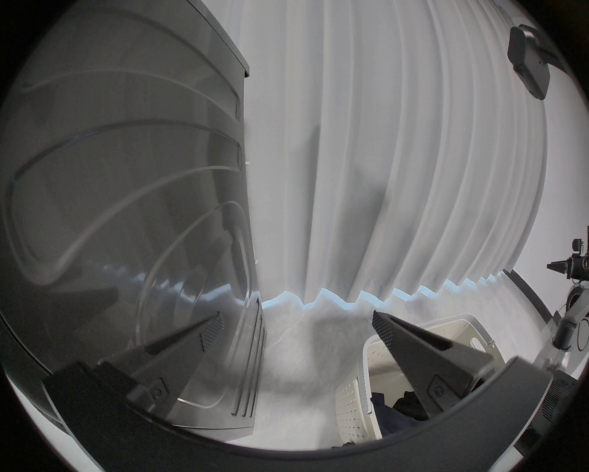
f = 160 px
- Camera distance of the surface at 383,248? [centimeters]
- 62.1 cm
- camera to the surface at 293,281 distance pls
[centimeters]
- 72.7 cm
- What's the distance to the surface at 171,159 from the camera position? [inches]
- 4.0 in
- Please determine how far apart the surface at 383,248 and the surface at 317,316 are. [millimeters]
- 419 mm
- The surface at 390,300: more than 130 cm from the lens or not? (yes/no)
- no
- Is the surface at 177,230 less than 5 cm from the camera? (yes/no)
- no
